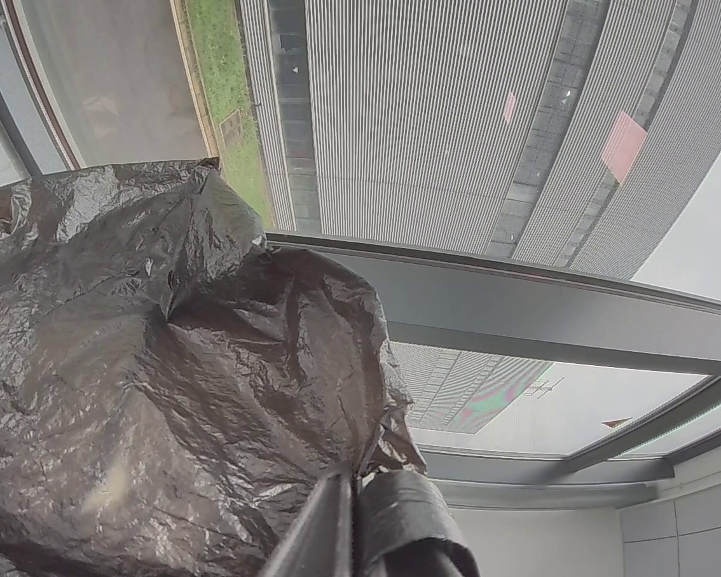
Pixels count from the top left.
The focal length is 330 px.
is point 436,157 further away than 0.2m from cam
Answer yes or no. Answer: yes
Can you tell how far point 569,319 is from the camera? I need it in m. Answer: approx. 0.555m
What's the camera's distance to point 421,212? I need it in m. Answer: approx. 0.568m
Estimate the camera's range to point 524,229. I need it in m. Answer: approx. 0.617m
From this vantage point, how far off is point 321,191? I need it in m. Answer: approx. 0.563m
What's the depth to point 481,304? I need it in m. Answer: approx. 0.565m
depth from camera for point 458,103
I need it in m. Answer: approx. 0.430m
